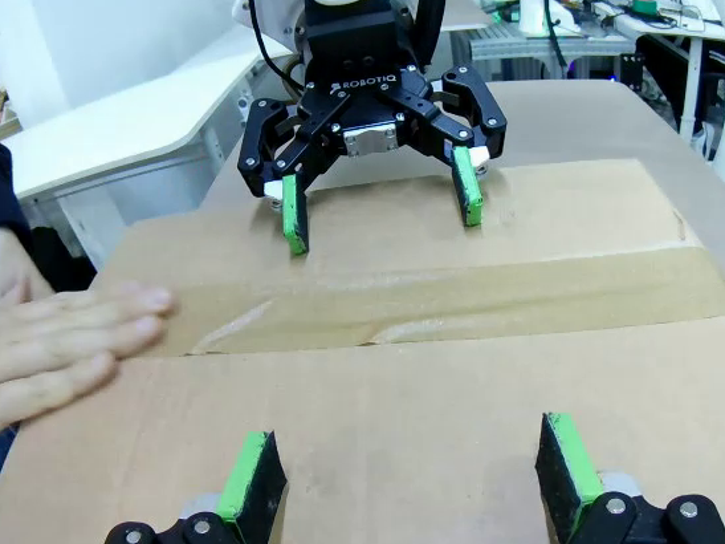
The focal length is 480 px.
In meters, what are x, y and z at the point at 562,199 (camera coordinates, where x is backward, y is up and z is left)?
(-0.253, 0.041, -0.112)

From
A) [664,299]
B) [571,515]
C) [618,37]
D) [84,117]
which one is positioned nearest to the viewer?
[571,515]

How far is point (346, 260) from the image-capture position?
0.25m

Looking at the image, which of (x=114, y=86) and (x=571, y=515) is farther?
(x=114, y=86)

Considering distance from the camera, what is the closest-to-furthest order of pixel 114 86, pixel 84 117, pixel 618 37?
pixel 84 117 → pixel 618 37 → pixel 114 86

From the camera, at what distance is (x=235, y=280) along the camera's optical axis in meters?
0.25

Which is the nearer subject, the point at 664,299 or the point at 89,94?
the point at 664,299

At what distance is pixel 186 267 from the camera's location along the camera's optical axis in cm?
26.7

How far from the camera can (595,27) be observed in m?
1.45

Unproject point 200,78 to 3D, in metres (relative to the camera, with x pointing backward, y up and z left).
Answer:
(-1.051, 0.465, 0.388)

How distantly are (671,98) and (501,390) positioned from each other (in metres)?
2.28

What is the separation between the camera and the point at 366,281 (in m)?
0.23

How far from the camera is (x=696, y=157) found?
0.46m

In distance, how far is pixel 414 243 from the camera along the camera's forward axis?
0.808ft

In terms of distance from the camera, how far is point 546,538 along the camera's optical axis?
0.377 ft

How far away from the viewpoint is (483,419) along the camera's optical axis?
0.524 ft

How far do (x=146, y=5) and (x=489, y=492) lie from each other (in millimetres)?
2287

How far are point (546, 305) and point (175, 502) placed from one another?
6.52 inches

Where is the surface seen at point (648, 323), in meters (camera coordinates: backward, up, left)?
(-0.176, -0.020, -0.120)

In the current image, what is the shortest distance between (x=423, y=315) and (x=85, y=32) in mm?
1837

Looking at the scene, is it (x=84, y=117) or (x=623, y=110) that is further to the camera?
(x=84, y=117)

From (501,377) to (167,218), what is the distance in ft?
0.82

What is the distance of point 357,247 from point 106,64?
181.6 centimetres
